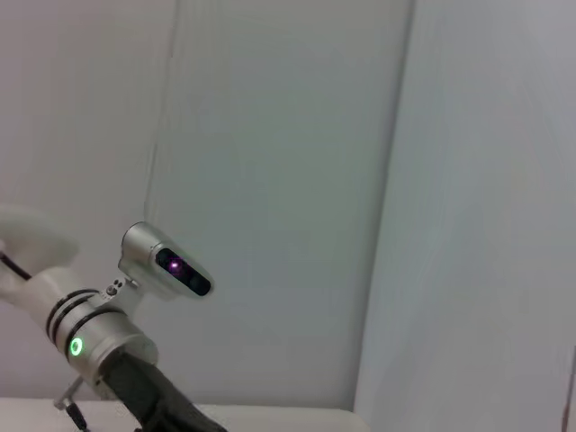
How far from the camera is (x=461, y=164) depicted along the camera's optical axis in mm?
720

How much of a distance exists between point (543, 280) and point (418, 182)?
0.269 meters

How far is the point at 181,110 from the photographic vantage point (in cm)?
75.1

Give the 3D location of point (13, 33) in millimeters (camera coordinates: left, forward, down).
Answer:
(345, 676, -227)

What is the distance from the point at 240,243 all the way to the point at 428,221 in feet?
0.895

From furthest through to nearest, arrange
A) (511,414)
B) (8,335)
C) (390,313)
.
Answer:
(390,313), (8,335), (511,414)

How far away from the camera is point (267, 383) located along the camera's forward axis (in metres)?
0.840

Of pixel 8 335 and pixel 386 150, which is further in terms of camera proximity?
pixel 386 150

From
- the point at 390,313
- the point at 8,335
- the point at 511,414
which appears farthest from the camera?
the point at 390,313

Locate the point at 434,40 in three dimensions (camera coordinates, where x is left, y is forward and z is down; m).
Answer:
(-0.208, 0.814, -0.264)

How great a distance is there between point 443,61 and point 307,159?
0.786ft

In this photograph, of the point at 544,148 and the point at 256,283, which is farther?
the point at 256,283

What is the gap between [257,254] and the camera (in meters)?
0.815

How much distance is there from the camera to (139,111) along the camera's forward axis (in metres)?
0.733

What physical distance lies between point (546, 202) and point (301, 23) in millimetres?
424

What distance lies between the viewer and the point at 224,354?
32.02 inches

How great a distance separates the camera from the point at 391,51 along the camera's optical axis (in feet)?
2.779

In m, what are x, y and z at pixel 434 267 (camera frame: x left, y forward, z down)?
(-0.191, 0.745, 0.068)

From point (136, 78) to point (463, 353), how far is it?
21.53 inches

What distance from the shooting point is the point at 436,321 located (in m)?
0.725

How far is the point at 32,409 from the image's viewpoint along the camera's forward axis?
0.696 metres

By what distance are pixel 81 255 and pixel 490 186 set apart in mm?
533

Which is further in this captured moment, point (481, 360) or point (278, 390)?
point (278, 390)
